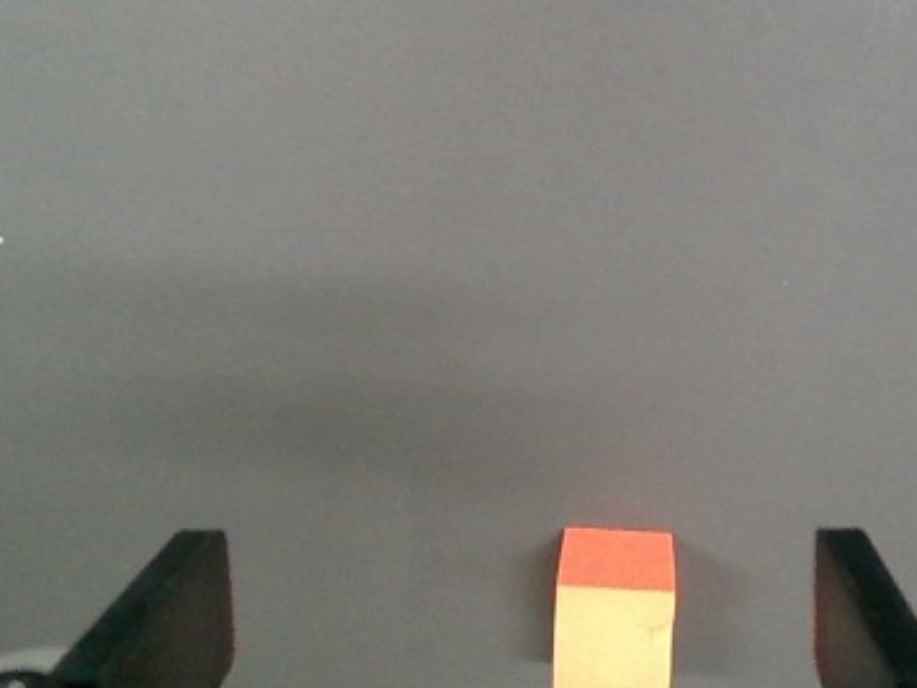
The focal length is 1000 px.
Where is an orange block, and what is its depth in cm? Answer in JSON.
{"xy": [616, 581], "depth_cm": 50.4}
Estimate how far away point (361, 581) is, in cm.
56.9
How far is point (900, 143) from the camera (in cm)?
50.3
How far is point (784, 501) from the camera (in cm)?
54.2
